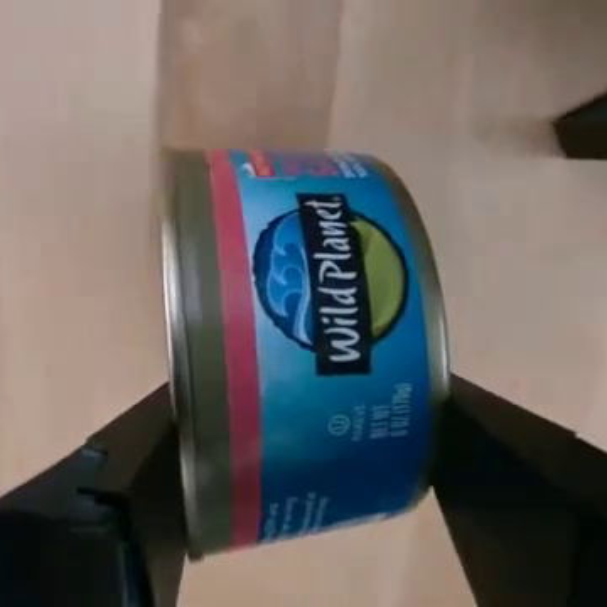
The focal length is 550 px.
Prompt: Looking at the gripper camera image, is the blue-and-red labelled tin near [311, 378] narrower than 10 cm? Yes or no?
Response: yes

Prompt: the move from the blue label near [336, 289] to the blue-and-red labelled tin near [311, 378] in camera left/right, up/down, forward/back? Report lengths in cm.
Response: 0.4 cm left, then 1.3 cm down, then 0.2 cm back

